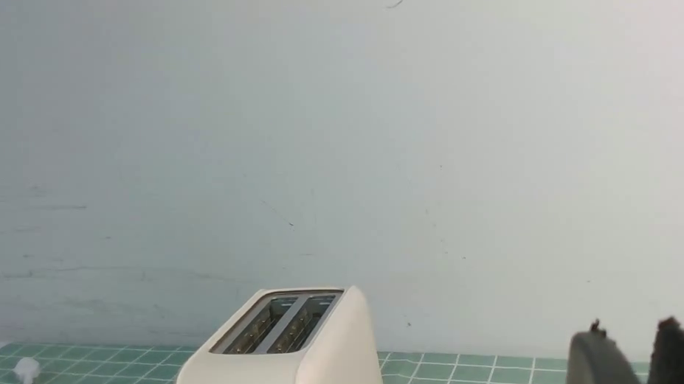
Need depth of pixel x=547, y=332 from the camera.
Answer: 84.8 centimetres
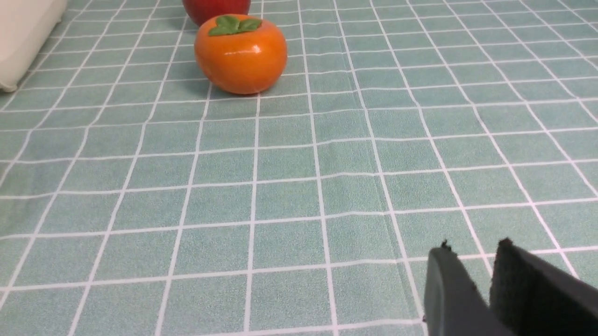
Need depth of pixel x=263, y=37 from the camera.
Answer: 37.2 centimetres
